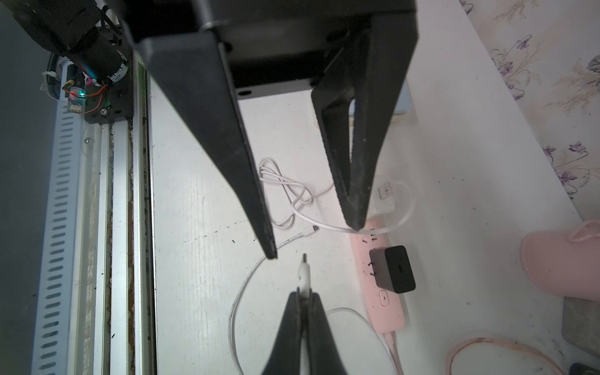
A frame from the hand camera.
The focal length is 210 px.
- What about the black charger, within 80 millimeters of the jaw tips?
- No.
